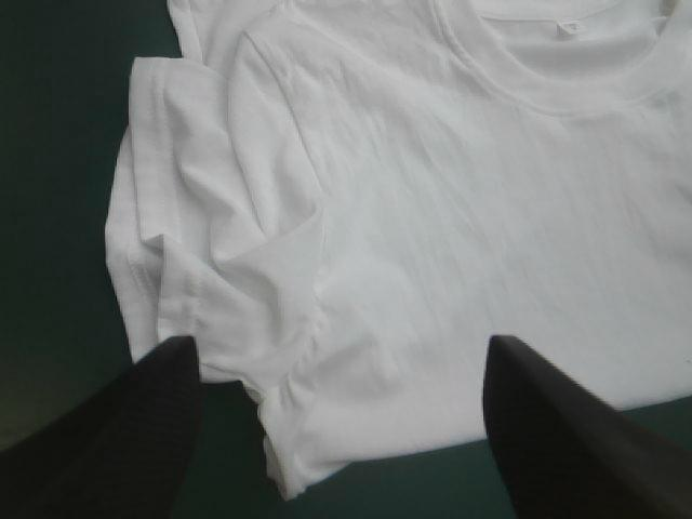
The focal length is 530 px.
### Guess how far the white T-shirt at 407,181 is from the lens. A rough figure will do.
30 cm

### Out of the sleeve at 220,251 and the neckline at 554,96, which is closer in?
The sleeve

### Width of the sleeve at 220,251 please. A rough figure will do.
11 cm

